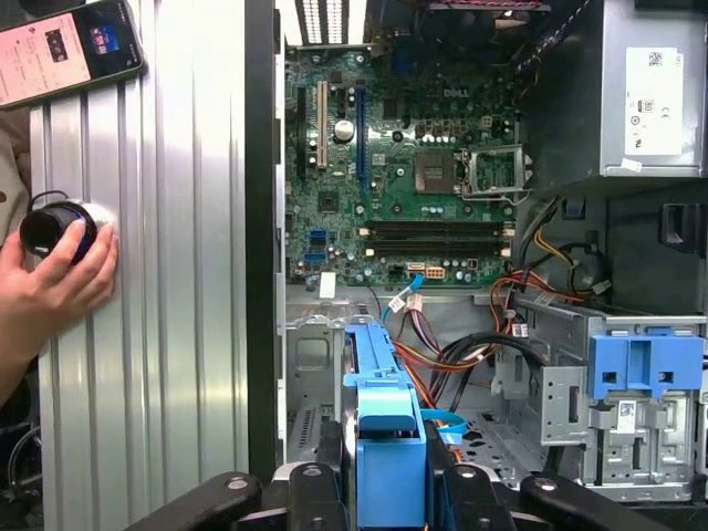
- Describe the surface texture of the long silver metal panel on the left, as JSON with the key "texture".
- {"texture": "ridged"}
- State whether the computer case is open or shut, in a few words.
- It is open
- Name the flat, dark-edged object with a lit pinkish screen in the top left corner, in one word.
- Phone
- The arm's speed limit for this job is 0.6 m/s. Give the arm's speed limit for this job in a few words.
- 0.6 m/s
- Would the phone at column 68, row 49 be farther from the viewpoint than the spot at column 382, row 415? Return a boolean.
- True
